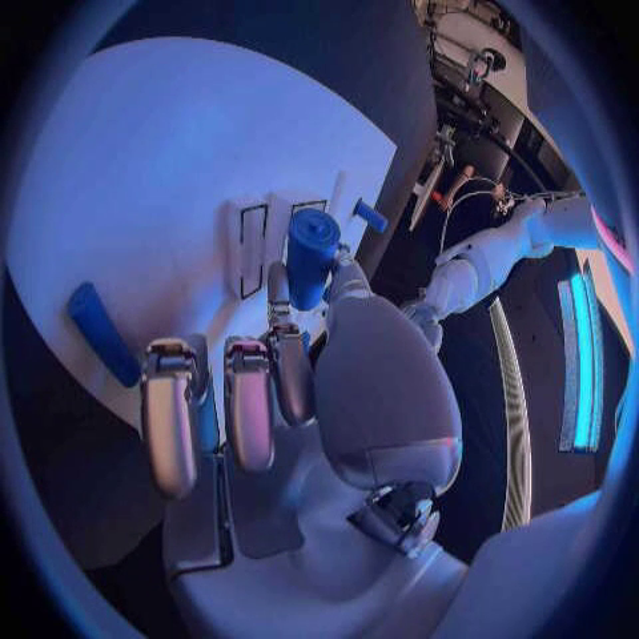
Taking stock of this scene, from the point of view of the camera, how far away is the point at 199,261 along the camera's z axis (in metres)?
0.090

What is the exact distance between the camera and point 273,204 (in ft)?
0.323

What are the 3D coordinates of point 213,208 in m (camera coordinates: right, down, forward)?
(-0.056, -0.048, 0.081)

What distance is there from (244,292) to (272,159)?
0.076 metres

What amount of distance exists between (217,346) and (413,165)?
0.537 metres

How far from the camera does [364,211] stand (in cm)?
20.1

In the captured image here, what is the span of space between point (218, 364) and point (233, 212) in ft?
0.392

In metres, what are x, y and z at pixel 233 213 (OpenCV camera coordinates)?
(-0.047, -0.048, 0.089)

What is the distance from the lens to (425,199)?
3.973ft

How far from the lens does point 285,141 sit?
9.2 centimetres

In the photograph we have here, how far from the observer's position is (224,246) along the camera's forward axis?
10.1 centimetres

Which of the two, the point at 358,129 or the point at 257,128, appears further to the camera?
the point at 358,129

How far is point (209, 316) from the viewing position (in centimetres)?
11.9

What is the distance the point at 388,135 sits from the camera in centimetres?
18.3

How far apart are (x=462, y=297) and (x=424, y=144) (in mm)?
345

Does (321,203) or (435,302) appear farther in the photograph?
(435,302)

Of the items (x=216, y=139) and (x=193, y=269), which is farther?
(x=193, y=269)
